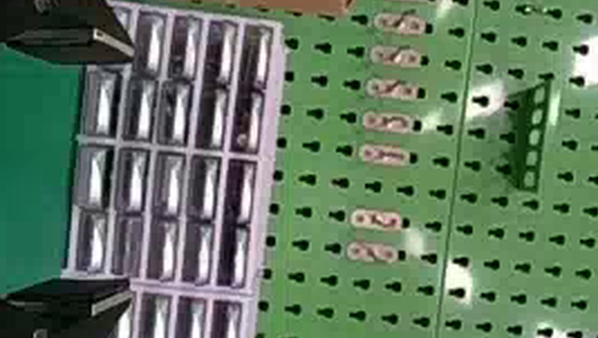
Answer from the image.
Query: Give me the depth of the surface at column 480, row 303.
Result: 69.3 centimetres.
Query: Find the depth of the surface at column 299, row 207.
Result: 70.3 centimetres.
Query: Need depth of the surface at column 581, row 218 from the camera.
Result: 68.8 centimetres.
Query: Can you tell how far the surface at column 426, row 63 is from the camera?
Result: 71.8 centimetres.
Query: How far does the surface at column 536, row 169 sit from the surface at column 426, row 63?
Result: 22.2 centimetres.
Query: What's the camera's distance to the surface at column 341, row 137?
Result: 70.3 centimetres.
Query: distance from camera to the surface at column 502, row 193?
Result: 69.2 centimetres.
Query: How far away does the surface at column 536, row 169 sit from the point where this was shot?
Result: 64.2 centimetres.
